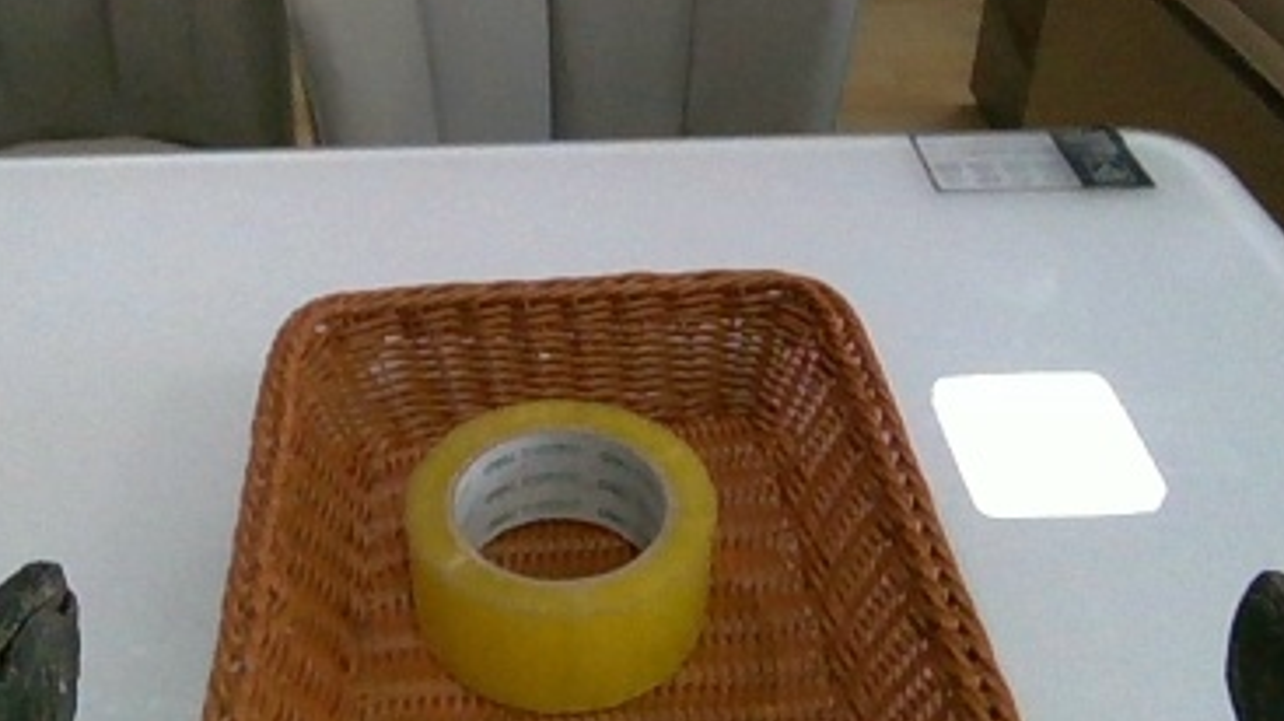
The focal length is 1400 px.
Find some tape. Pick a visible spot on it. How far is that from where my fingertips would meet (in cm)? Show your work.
Where the fingertips would meet: at (647, 608), depth ~ 10.0 cm
Tape: at (544, 645), depth ~ 46.6 cm
Ahead = object depth - fingertip depth = 46.6 - 10.0 = 36.6 cm
Right of the fingertips ~ -0.6 cm
Down from the fingertips ~ 9.5 cm
Straight-line distance = sqrt(ahead**2 + right**2 + down**2) = sqrt(36.6**2 + (-0.6)**2 + 9.5**2) = 37.8 cm
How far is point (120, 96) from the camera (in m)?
1.48
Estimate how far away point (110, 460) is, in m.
0.63
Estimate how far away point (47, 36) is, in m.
1.45
